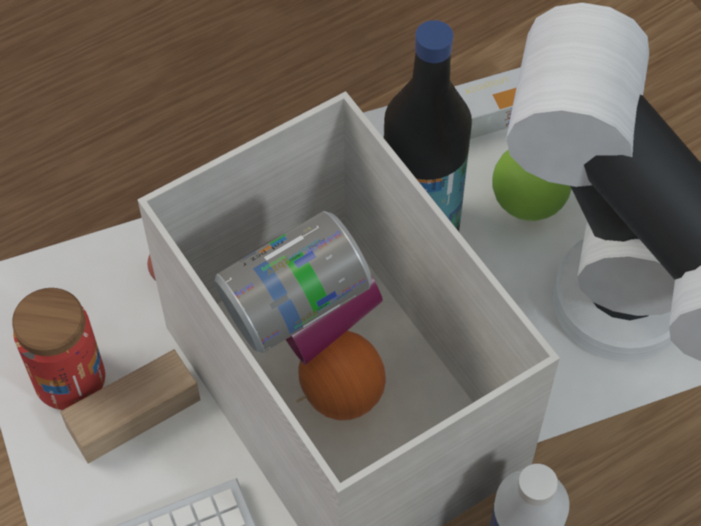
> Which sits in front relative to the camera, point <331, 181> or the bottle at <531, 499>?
bottle at <531, 499>
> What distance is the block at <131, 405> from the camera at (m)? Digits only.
1.33
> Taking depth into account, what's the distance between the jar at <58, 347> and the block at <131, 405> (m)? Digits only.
0.10
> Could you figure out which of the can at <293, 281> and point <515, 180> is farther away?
point <515, 180>
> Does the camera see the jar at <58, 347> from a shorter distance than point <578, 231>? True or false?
true
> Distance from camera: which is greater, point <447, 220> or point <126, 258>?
point <126, 258>
